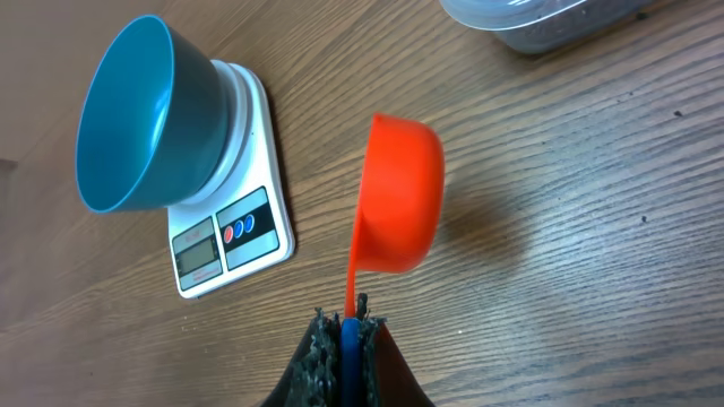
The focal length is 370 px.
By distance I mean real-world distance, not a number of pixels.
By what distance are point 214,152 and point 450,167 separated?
189 millimetres

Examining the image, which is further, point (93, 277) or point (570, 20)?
point (93, 277)

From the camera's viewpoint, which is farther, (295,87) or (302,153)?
(295,87)

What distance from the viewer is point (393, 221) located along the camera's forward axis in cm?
12.4

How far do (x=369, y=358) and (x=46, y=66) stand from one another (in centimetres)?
77.6

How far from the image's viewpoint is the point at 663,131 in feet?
0.589

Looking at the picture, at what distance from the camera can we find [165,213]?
1.406ft

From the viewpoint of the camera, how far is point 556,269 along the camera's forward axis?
7.71 inches

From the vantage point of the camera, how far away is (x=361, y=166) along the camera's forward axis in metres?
0.280

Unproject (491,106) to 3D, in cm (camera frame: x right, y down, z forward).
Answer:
(8.3, -6.0, 23.1)

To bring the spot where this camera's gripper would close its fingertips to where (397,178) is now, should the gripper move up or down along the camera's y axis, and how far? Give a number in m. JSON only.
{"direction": "up", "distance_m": 0.043}

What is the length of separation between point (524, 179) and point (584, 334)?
8.7 centimetres

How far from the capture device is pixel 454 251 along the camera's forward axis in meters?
0.229

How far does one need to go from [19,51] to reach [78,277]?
0.362m

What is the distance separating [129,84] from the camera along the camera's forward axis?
1.171 feet

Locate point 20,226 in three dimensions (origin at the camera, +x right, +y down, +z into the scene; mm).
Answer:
(-684, 50, 736)

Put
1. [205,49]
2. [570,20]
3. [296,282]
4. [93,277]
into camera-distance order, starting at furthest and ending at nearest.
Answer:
[93,277] → [205,49] → [296,282] → [570,20]

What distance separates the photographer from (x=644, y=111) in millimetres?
185

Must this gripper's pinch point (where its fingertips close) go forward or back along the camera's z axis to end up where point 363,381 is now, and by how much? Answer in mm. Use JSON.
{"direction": "back", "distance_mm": 23}

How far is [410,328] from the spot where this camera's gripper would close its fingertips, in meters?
0.153

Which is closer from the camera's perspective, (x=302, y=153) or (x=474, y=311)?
(x=474, y=311)

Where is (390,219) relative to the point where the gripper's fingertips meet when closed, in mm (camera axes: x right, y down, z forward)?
(11, -29, 29)

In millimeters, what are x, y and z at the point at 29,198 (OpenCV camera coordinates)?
(-664, -7, 734)

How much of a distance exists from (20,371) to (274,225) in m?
0.628

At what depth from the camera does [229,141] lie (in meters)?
0.312

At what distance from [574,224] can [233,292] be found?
28.0cm

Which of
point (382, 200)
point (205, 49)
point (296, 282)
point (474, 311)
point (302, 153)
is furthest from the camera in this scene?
point (205, 49)
